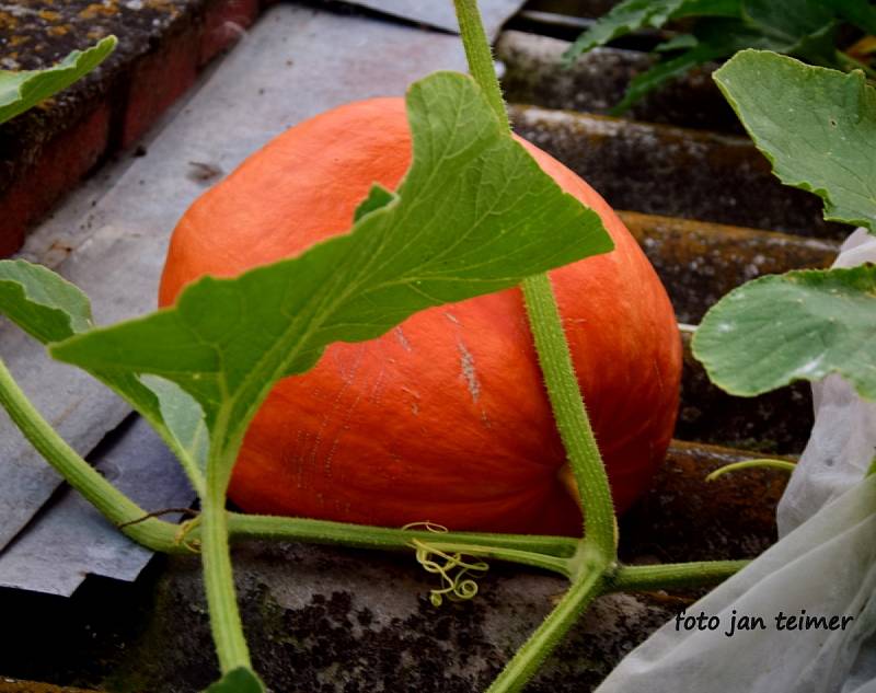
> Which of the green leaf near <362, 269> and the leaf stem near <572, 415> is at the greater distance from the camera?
the leaf stem
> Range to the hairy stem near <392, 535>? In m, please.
1.160 m
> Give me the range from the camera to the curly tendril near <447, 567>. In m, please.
1.165 m
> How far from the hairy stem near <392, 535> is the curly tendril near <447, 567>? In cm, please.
3.8 cm
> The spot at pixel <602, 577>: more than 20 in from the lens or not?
yep
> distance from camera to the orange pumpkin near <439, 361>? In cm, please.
118.6 cm
